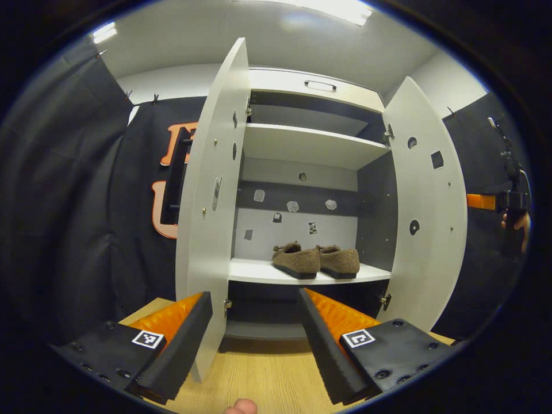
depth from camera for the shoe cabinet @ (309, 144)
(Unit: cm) 59.9
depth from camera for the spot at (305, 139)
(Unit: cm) 56.7
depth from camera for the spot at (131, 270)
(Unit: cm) 73.8
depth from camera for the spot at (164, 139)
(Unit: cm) 84.3
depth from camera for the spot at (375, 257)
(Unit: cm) 60.4
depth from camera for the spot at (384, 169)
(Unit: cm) 58.6
